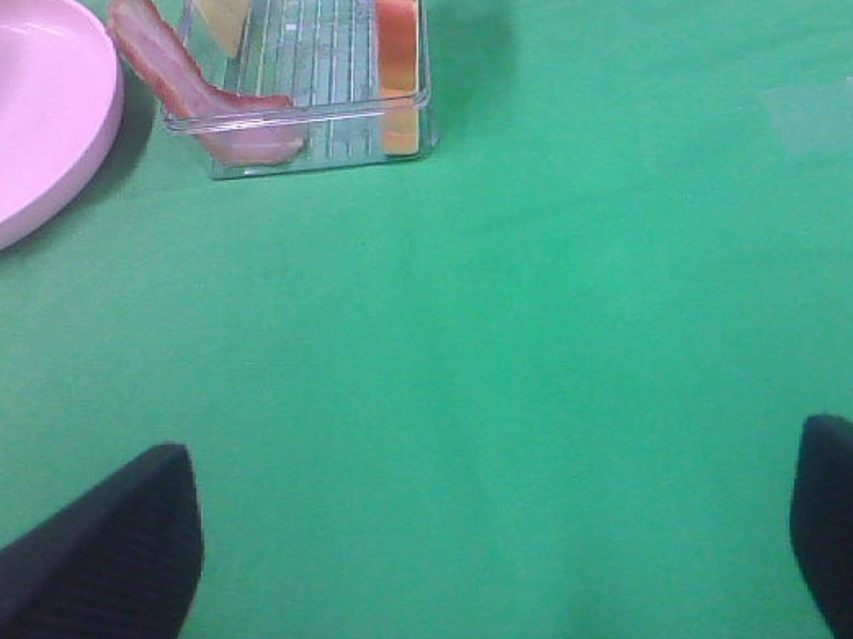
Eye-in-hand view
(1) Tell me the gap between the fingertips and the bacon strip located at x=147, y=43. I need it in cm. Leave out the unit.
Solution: 34.1
